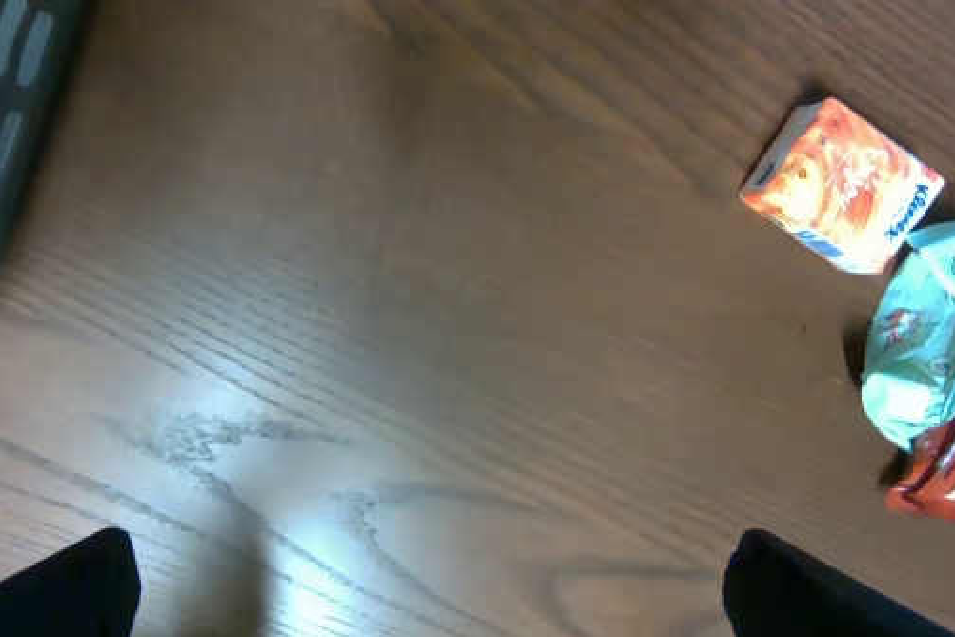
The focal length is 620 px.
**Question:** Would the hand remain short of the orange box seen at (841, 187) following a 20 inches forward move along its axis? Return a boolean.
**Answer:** False

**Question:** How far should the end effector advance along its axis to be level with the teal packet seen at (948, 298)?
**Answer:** 21.4 centimetres

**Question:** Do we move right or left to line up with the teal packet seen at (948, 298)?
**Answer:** Right

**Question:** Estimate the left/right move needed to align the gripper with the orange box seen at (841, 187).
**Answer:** 18.8 centimetres to the right

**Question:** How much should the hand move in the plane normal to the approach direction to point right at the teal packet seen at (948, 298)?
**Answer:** 25.8 centimetres to the right / 4.1 centimetres down

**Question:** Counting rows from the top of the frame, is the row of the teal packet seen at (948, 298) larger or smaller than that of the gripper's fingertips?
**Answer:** Smaller

